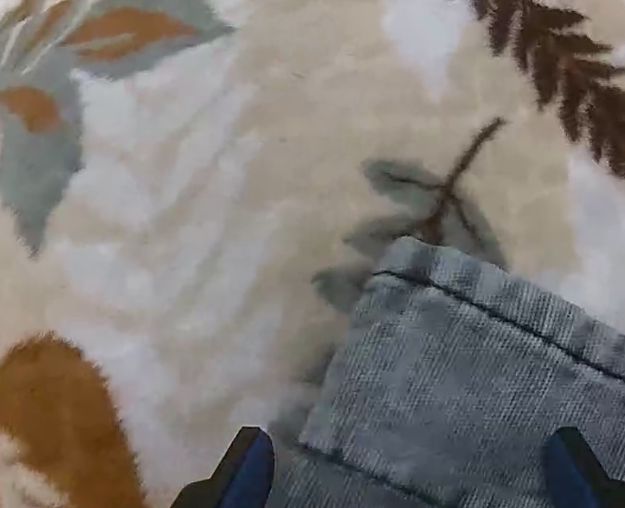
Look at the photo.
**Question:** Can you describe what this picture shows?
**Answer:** A piece of grey-blue denim-like fabric with stitched edges lies on a soft, leaf-patterned surface in beige, white, brown and grey-green, with two dark gripper tips at the bottom of the view.

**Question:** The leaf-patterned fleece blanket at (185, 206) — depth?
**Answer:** 6.0 inches.

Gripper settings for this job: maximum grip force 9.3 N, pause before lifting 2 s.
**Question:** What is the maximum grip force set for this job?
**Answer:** 9.3 N

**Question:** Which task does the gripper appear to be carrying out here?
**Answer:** Probably handling or folding a garment

